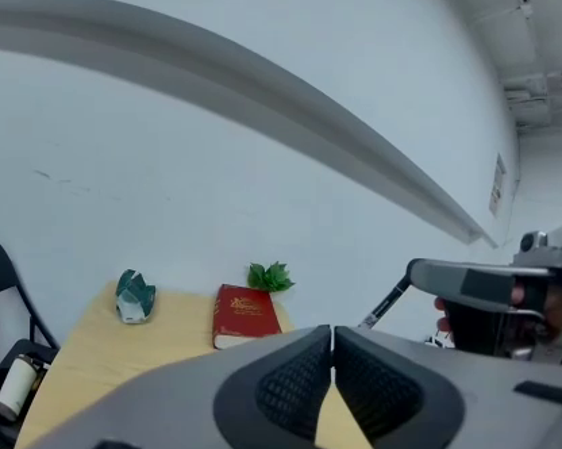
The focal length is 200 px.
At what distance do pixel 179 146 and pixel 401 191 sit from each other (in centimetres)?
102.1

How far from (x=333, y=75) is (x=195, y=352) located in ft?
2.880

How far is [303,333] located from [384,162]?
98.3 cm

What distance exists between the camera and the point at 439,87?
0.745 metres

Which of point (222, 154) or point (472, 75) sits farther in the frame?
point (472, 75)

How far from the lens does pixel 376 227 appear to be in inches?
36.81

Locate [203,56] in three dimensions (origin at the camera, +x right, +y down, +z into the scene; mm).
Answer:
(-281, -538, 564)

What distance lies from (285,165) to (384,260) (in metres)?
0.731

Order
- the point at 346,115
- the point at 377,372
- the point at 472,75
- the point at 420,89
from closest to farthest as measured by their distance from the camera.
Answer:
the point at 377,372
the point at 346,115
the point at 420,89
the point at 472,75

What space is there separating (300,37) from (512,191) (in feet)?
9.462

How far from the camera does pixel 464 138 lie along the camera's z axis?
888 millimetres

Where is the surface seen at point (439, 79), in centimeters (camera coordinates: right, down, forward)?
(79.8, -80.8, 73.8)

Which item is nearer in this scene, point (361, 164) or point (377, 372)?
point (377, 372)

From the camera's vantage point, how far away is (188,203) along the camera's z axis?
66.4 centimetres

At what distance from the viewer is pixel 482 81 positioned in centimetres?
92.0

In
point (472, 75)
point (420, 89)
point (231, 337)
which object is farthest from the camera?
point (472, 75)

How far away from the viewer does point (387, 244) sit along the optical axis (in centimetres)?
98.3

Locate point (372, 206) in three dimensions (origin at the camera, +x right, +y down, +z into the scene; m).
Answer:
(0.431, -0.090, 0.903)

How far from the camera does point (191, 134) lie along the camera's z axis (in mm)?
625

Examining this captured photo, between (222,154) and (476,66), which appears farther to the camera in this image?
(476,66)

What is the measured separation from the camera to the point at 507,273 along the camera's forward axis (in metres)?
0.078

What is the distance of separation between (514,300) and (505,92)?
293.7cm

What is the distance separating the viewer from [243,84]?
0.636m
